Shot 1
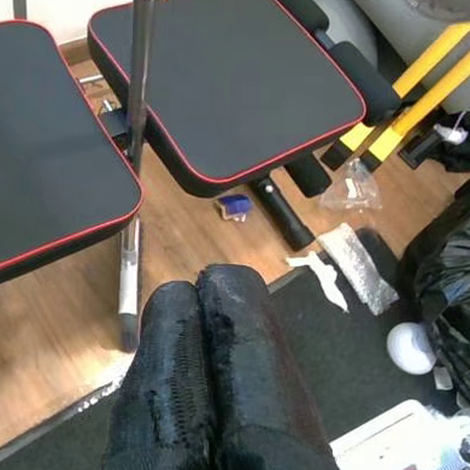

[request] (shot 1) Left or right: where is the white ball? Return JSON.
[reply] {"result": "right"}
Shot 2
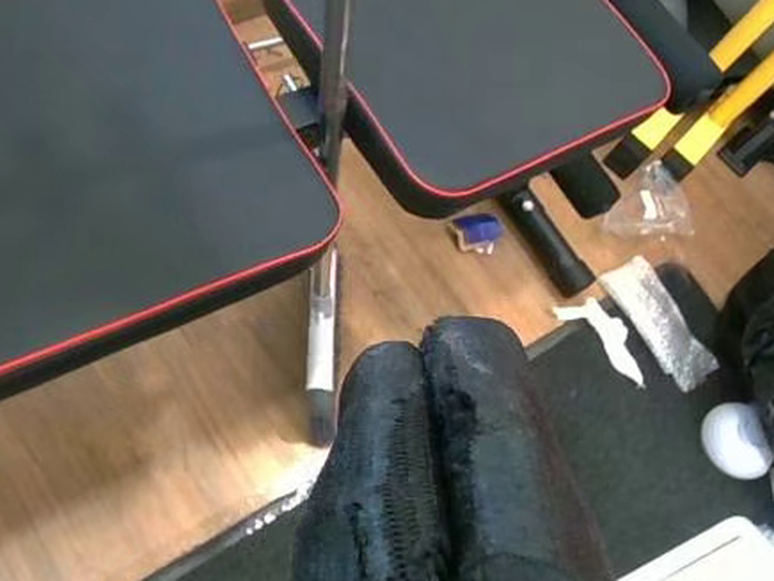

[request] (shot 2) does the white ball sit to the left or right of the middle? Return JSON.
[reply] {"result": "right"}
